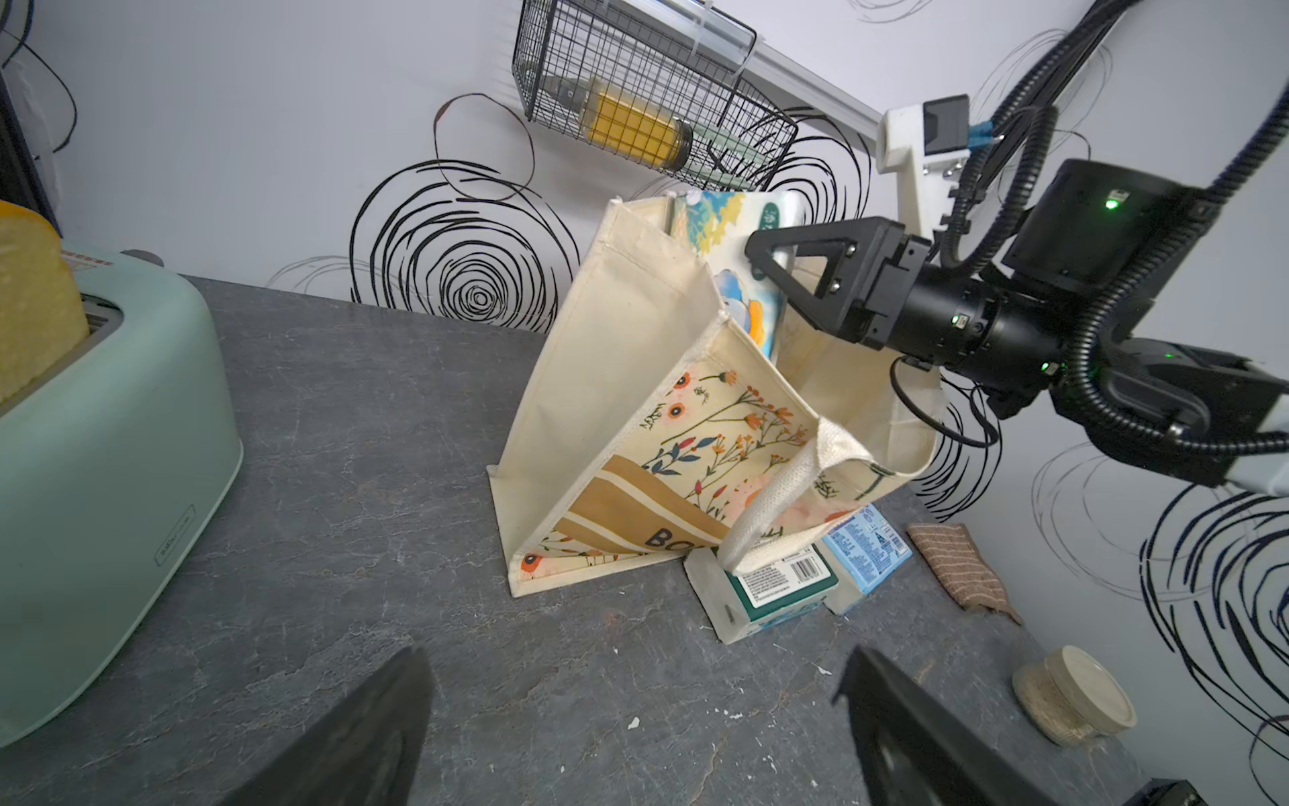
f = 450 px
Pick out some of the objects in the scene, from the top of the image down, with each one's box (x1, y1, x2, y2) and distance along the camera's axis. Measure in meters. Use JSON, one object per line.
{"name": "black wire basket", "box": [512, 0, 797, 191], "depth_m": 0.520}
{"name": "yellow bottle", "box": [542, 76, 693, 170], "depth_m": 0.408}
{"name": "floral tote bag", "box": [488, 199, 935, 596], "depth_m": 0.311}
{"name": "light blue box", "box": [824, 505, 912, 595], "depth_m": 0.537}
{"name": "brown striped cloth", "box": [908, 524, 1023, 624], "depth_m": 0.674}
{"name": "green and white box", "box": [684, 546, 839, 643], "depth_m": 0.423}

